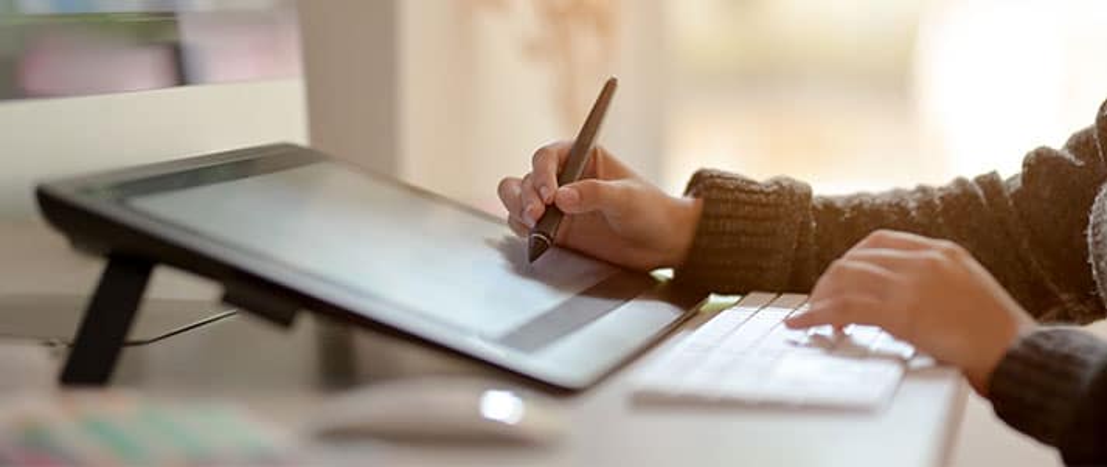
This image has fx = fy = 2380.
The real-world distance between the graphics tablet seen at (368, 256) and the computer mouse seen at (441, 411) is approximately 0.8 feet.
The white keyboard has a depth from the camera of 4.1 feet.
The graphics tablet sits 4.3 feet from the camera.
